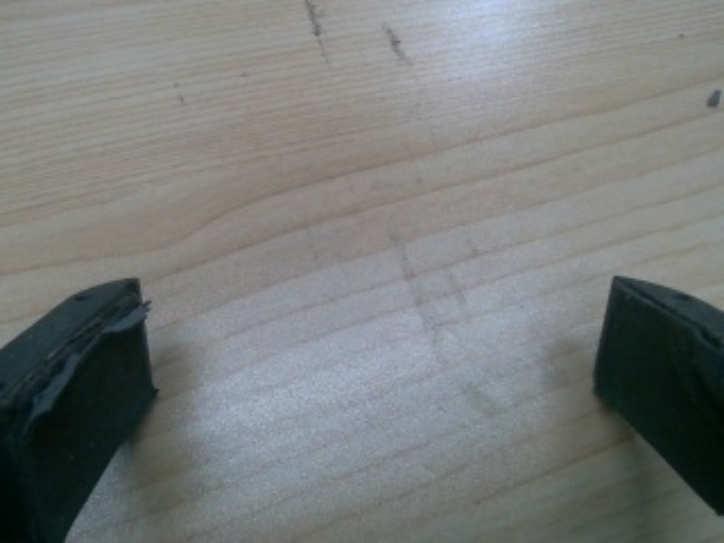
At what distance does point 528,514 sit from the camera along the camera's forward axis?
9.7 centimetres

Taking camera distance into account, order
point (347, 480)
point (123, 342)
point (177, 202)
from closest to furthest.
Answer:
1. point (123, 342)
2. point (347, 480)
3. point (177, 202)

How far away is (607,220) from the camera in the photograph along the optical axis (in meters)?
0.127

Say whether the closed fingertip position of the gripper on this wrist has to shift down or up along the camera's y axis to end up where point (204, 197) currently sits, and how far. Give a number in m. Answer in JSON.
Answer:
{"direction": "up", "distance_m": 0.025}

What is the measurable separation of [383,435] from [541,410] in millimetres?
34

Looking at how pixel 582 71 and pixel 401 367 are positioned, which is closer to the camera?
pixel 401 367

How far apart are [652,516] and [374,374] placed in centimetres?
5.9

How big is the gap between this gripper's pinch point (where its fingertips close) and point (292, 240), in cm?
2.2

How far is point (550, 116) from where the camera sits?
5.46 inches

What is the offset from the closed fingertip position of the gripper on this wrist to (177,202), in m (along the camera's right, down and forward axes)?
(-0.046, -0.024, 0.005)

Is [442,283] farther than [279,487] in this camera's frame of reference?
Yes

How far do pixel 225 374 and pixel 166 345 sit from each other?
0.048 feet

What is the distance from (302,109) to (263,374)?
73 mm

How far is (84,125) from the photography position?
12.5 centimetres

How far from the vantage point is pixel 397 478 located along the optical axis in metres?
0.097

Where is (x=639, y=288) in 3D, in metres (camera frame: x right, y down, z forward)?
(0.044, 0.003, 0.082)

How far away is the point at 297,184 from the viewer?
12.3 centimetres

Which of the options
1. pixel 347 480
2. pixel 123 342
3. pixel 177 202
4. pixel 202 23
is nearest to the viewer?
pixel 123 342

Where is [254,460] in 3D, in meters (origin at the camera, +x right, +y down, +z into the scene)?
(-0.021, 0.038, 0.096)

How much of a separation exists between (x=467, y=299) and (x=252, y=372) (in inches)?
2.00

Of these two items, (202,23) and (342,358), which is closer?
(342,358)

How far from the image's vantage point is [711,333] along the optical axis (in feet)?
0.224

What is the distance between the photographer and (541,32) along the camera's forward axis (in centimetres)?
15.3

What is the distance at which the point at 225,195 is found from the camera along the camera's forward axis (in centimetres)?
12.0

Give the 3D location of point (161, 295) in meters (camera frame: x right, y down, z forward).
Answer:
(-0.046, 0.005, 0.108)

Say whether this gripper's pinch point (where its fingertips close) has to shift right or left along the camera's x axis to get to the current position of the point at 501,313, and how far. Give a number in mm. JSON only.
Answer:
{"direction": "right", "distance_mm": 31}

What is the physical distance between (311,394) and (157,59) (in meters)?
0.106
